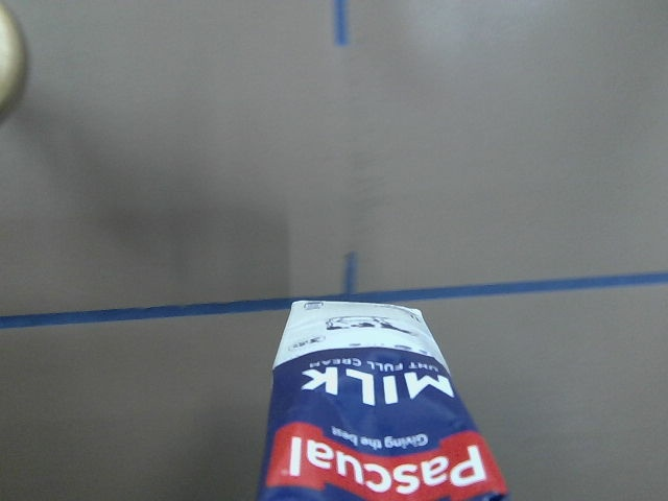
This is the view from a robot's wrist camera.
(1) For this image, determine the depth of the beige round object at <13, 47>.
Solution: 37.3 cm.
